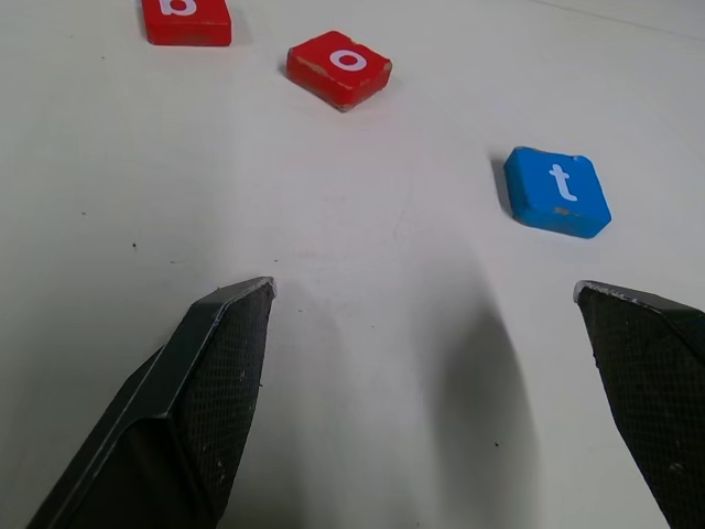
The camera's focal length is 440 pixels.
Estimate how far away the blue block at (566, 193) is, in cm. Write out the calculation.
True span ≈ 3.4 cm
Edges: (507, 184), (604, 200)
Apparent span = √((604 - 507)² + (200 - 184)²) = 98 px
Distance = focal length × true span / apparent span = 440 × 3.4 / 98 = 15.3 cm
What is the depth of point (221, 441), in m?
0.070
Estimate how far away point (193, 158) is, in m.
0.143
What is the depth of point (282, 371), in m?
0.107
